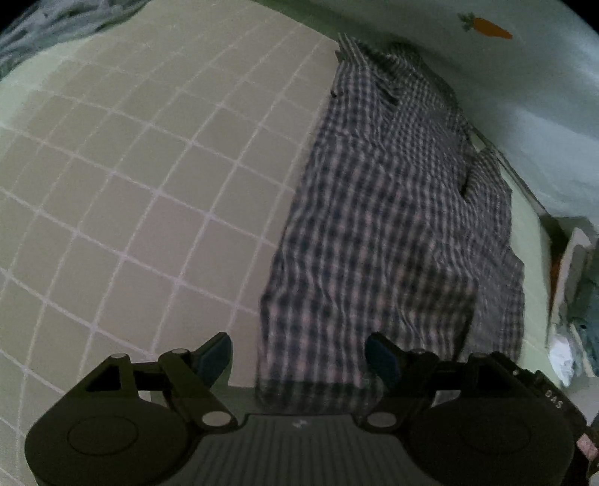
From where the camera stands, is the dark checked shirt at x=389, y=209 or the pale green gridded bed sheet at x=142, y=180 closer?
Answer:
The pale green gridded bed sheet
Need depth of the point at x=96, y=211 from the camera. (Unit: inches)
Answer:
5.5 inches
What depth does the camera see the point at x=196, y=241 at (inches)?
Answer:
6.4 inches
Estimate how far from the lens the point at x=297, y=147 is. (Unit: inches)
Answer:
8.1 inches
How far is the point at x=292, y=468 from where the picture was taken (inches)?
Answer:
1.7 inches
If I'm looking through this camera, how far away is the point at x=182, y=294 (inches)?
Answer:
6.0 inches
between the point at x=310, y=68 and the point at x=208, y=415 which is further from camera
Answer:
The point at x=310, y=68
How far apart, point to point, are the dark checked shirt at x=389, y=209 and the point at x=208, y=415 (inches)?
Answer:
7.2 inches
